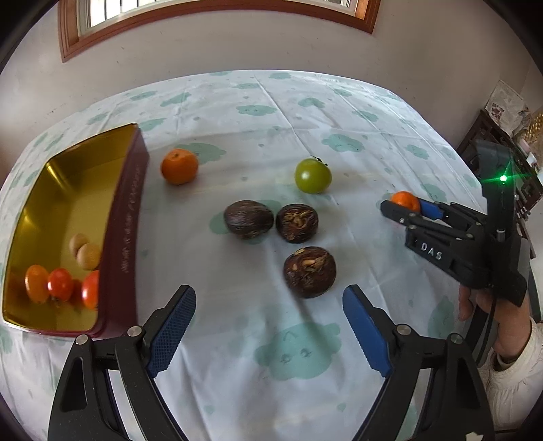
To place the dark brown fruit at [308, 270] at the green tomato at [314, 175], would a person move it down or up in the picture? -> Up.
Is the dark brown fruit at [308, 270] more than 60mm wide? Reply YES or NO. -> NO.
